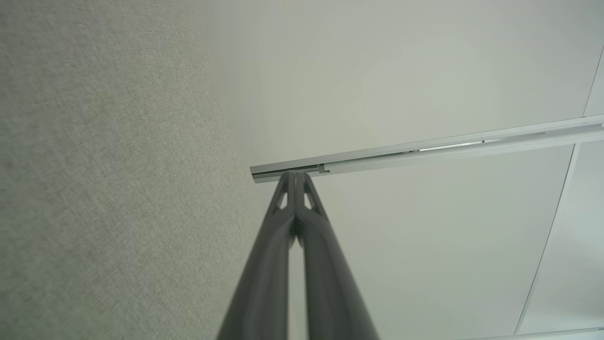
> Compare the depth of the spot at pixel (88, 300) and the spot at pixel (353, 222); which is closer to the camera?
spot at pixel (88, 300)
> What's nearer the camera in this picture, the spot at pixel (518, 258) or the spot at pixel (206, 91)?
spot at pixel (206, 91)
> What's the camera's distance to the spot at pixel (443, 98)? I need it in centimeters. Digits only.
62.5
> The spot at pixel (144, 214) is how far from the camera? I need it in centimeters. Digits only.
18.0
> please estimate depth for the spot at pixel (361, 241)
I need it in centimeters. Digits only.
87.8
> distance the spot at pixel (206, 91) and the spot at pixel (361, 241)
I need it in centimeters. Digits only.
77.5
